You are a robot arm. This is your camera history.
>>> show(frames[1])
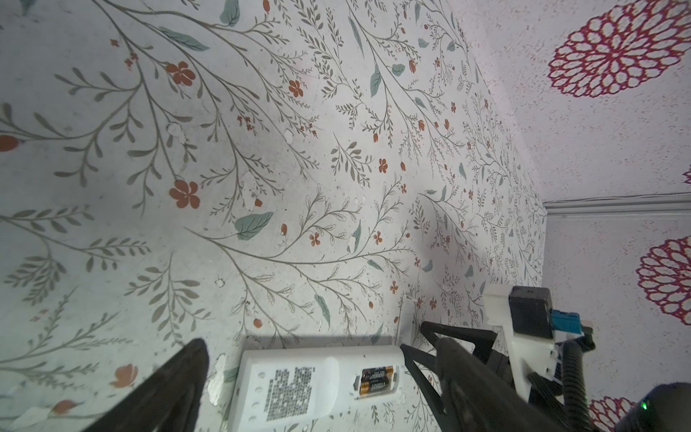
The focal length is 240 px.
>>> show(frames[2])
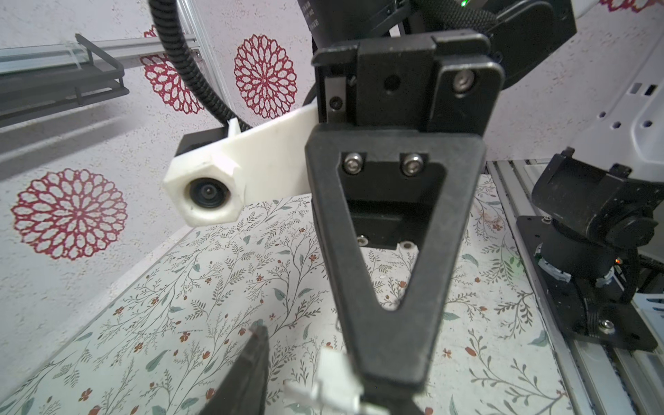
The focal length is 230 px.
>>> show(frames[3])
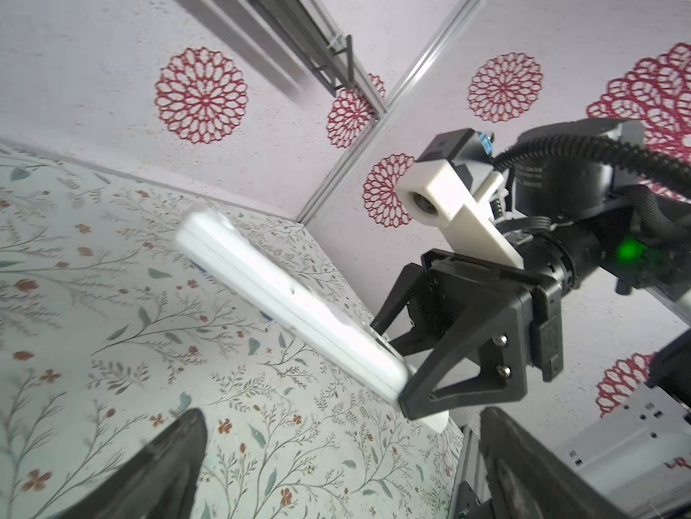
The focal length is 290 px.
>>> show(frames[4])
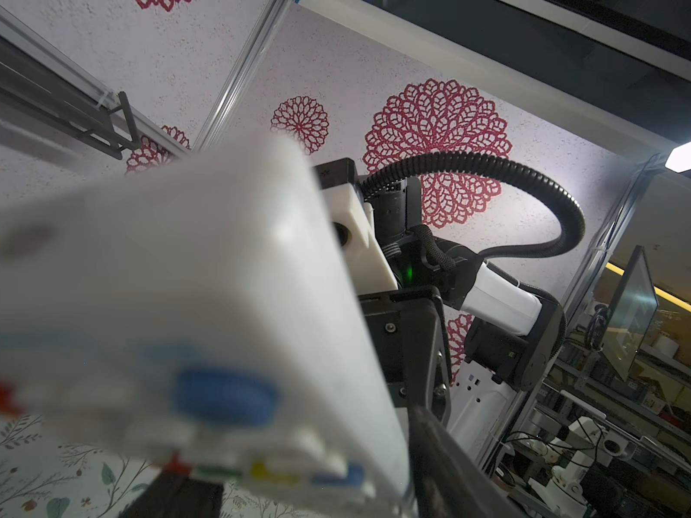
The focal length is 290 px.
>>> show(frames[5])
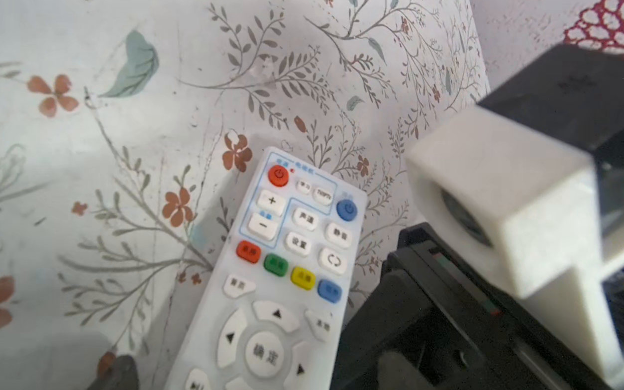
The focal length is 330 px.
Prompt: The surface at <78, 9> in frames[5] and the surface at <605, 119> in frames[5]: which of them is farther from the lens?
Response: The surface at <78, 9> in frames[5] is the more distant one.

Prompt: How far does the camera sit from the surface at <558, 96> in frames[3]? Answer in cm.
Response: Roughly 67.0 centimetres from the viewpoint.

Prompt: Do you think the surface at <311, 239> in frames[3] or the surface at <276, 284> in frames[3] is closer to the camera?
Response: The surface at <276, 284> in frames[3], I think.

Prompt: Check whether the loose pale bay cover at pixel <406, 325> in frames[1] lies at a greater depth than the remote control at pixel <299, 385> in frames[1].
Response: yes

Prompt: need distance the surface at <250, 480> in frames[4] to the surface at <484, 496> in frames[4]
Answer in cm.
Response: Around 4.9 centimetres.

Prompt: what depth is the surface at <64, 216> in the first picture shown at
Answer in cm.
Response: Roughly 12.7 centimetres.

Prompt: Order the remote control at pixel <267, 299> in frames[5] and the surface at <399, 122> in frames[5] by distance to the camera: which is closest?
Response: Should be the remote control at pixel <267, 299> in frames[5].

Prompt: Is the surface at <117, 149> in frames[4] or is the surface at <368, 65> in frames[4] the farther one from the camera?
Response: The surface at <368, 65> in frames[4] lies farther out.

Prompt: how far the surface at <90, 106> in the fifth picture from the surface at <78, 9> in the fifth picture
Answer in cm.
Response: Estimated: 2.9 centimetres.

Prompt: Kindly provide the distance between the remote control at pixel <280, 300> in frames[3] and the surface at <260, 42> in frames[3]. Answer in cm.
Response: Just about 59.1 centimetres.

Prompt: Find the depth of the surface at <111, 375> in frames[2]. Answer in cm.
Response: The camera is 35.1 centimetres from the surface at <111, 375> in frames[2].

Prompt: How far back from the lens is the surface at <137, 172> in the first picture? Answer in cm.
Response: About 14.6 centimetres from the camera.

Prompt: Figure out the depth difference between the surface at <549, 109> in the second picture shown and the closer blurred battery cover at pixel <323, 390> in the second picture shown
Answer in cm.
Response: It's 41.5 centimetres deeper.

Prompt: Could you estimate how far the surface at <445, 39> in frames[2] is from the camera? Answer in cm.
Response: Looks like 8.2 centimetres.

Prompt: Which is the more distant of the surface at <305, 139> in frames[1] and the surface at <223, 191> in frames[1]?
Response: Farther: the surface at <305, 139> in frames[1]

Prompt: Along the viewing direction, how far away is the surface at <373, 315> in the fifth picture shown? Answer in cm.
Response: Somewhere near 13.5 centimetres.

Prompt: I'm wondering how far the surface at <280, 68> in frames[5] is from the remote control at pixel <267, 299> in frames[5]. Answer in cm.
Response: Roughly 10.9 centimetres in a straight line.

